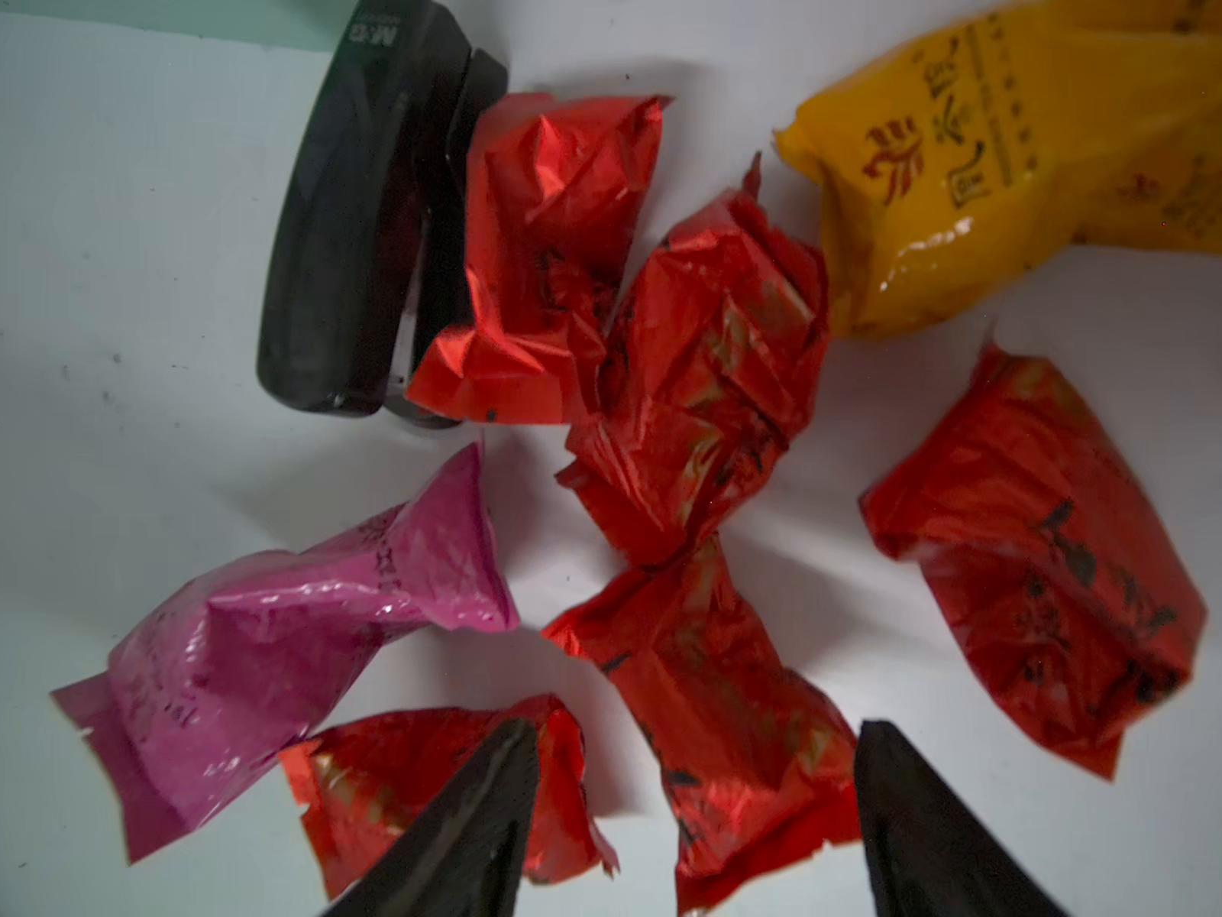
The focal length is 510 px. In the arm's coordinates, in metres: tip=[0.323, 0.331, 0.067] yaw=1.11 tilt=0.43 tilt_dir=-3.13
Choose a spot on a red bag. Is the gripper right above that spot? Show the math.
Red bag: pixel (733, 698)
Going straight down, the gripper lands at: (705, 685)
Error right in the image ~ 0.007 m
Error up in the image ~ -0.004 m
Image right, in the arm's axes = (cos(yaw), sin(yaw)) = (cos(1.11), sin(1.11)) = (0.445, 0.896)
Image up, in the arm's axes = (-sin(yaw), cos(yaw)) = (-0.896, 0.445)
Move = error right * image right + error up * image up = 0.007 * (0.445, 0.896) + (-0.004) * (-0.896, 0.445) = (0.007, 0.004) m
Goal = tip + move = (0.323, 0.331) + (0.007, 0.004) = (0.330, 0.335) m
Distance to move = sqrt(0.007**2 + 0.004**2) = 0.008 m
Lined up (within 0.02 m)? 0.008 < 0.02, so yes
